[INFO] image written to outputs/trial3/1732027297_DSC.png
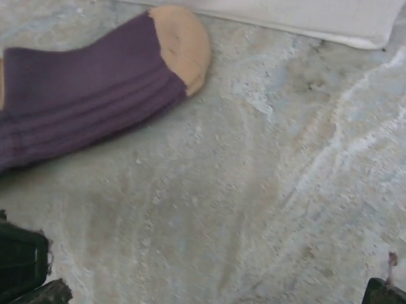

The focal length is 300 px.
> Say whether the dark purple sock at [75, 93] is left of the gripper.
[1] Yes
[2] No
[1]
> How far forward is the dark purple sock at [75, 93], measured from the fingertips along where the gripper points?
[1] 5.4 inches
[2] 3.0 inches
[1]
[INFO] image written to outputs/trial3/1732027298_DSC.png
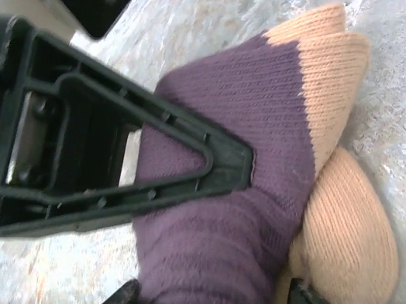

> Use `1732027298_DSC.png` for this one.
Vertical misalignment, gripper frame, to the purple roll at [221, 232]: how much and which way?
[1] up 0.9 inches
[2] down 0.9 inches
[1]
